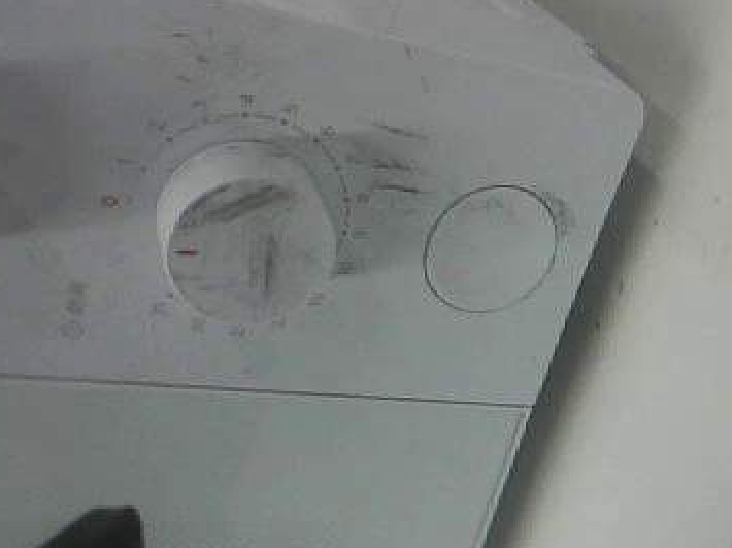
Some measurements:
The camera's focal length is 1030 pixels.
If the photo is rotated 180 degrees, on which side of the numbered dial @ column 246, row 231 does the round button @ column 489, row 254 appear, right or left?
[1] left
[2] right
=> [1]
False or true: from the camera, it is false that the round button @ column 489, row 254 is left of the numbered dial?
[1] true
[2] false
=> [1]
